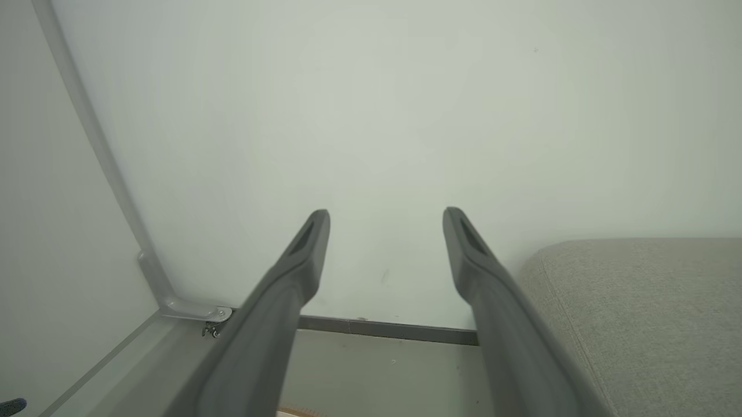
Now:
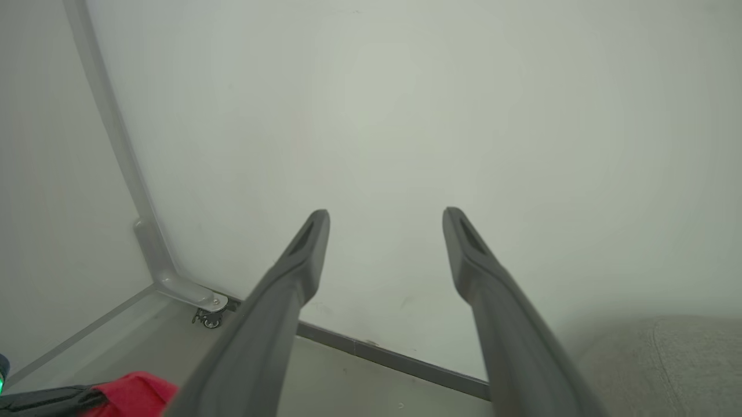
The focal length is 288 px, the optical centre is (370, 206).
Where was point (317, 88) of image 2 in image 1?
[293, 123]
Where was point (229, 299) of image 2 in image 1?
[233, 309]
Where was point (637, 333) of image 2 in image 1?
[535, 257]
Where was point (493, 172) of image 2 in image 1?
[428, 167]
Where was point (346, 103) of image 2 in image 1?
[317, 131]
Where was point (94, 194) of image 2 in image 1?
[100, 234]
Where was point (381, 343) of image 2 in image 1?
[370, 317]
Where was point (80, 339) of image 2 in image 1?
[102, 367]
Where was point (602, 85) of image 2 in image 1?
[483, 102]
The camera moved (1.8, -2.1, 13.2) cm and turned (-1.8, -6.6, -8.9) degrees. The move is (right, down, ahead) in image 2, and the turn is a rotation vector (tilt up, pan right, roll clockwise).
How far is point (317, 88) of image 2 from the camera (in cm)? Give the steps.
Same point in image 1: (293, 123)
Lens distortion: small
Without the rotation = (293, 123) rotated by (1.8, 6.6, 8.9) degrees = (341, 107)
Disparity in x = 341 - 317 = 24 px
Pixels from centre = 341 - 370 = -29 px
Depth = (focal length * move right - pixels from centre * move ahead) / disparity = (288 * 1.8 - (-29) * 13.2) / 24 = (518.4 - (-382.8)) / 24 = 901.2 / 24 = 37.6 cm
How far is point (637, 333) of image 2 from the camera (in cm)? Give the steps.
Same point in image 1: (535, 257)
Lens distortion: too large to triangulate
Depth by eye: about 27.7 cm
